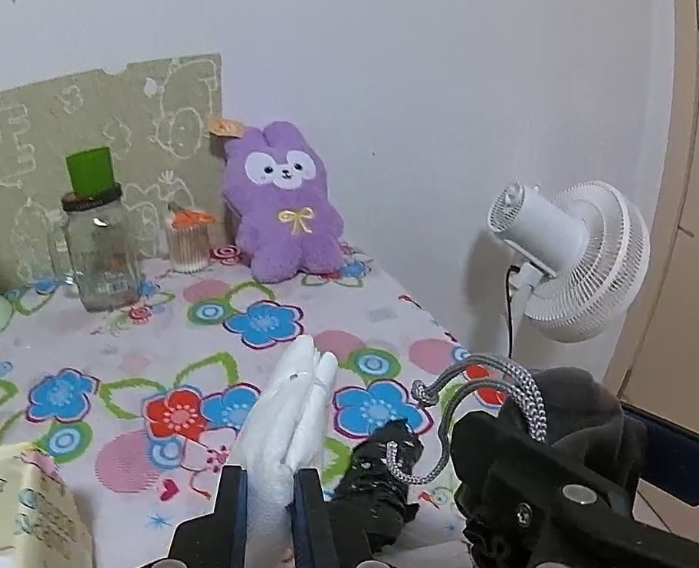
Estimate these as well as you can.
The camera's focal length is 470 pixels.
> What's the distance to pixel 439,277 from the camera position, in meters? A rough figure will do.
0.89 meters
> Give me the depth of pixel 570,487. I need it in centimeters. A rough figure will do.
7 centimeters
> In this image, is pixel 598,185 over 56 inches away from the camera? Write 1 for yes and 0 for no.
0
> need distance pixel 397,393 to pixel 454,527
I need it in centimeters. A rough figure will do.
14 centimeters
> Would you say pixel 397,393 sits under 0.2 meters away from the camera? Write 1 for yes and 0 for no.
0
